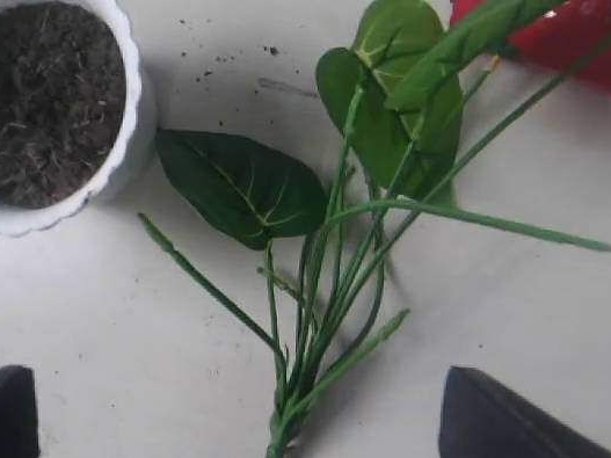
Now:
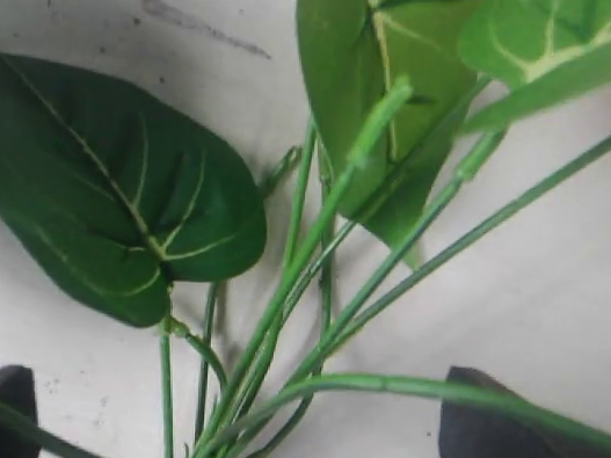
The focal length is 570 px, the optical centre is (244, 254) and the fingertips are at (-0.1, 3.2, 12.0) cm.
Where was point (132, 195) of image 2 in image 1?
[246, 192]
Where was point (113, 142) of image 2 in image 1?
[234, 167]
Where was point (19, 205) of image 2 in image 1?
[188, 189]
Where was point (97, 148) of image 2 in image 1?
[227, 170]
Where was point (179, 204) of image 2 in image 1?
[273, 197]
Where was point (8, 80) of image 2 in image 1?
[179, 141]
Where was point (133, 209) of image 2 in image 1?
[247, 199]
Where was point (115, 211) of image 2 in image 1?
[237, 199]
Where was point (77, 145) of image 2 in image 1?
[215, 170]
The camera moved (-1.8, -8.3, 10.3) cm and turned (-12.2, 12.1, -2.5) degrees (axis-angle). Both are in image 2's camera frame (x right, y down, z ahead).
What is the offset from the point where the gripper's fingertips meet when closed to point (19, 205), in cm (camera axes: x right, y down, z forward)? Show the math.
In image 1: (188, 189)
Lens distortion: small
Without the rotation = (188, 189) rotated by (12.2, -12.1, 2.5) degrees = (61, 49)
Parallax in y = 49 - 205 = -156 px
Pixels from centre = 49 - 254 = -205 px
Depth = (focal length * move down - pixels from centre * move ahead) / parallax = (570 * (-8.3) - (-205) * 10.3) / (-156) = (-4731 - (-2111.5)) / (-156) = -2619.5 / (-156) = 16.8 cm
Right of the camera = (x - centre x) * depth / focal length = (19 - 244) * 16.8 / 570 = -6.6 cm
Down from the camera = (y - centre y) * depth / focal length = (205 - 254) * 16.8 / 570 = -1.4 cm
From the fingertips = (right, down, depth) - fingertips = (-6.6, -1.4, 16.8) - (-0.1, 3.2, 12.0) = (-6.5, -4.6, 4.8) cm
Between the fingers? no
